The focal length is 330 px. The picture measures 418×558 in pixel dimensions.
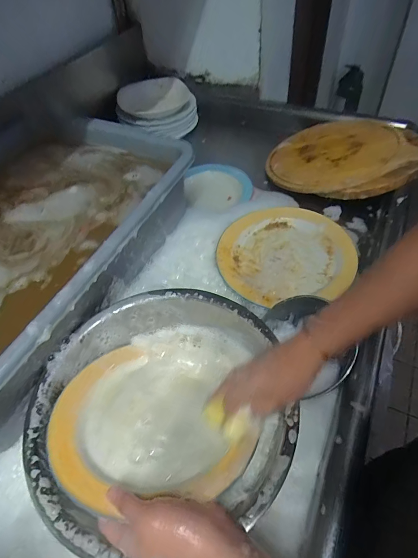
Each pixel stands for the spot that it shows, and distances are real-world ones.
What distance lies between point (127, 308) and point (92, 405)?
14.1cm

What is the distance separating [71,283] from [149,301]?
119 millimetres

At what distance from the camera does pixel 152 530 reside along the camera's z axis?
30.8 centimetres

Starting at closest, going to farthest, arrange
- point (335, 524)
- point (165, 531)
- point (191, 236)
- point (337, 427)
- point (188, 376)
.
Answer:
point (165, 531), point (335, 524), point (337, 427), point (188, 376), point (191, 236)

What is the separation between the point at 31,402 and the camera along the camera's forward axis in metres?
0.436

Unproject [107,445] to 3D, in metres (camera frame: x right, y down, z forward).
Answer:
(-0.121, 0.199, 0.402)

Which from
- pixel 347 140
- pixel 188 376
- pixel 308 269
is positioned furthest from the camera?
pixel 347 140

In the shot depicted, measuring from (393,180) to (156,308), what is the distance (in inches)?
21.11

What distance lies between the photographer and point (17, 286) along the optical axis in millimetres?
498

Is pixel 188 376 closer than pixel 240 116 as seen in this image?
Yes

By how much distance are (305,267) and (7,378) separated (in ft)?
1.613

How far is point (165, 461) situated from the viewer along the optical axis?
392 millimetres

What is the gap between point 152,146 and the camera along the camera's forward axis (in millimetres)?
685

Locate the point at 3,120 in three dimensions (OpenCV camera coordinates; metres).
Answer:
(-0.427, -0.329, 0.714)

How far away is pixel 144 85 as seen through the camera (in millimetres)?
923

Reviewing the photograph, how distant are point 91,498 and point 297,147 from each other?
2.724ft

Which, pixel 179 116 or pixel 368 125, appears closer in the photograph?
pixel 368 125

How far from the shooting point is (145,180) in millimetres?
638

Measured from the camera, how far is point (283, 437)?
381 millimetres

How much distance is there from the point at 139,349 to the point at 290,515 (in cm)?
30.0

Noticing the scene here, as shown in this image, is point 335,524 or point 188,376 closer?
point 335,524

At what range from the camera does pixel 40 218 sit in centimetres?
58.0

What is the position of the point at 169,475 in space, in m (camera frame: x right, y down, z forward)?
(-0.045, 0.224, 0.379)
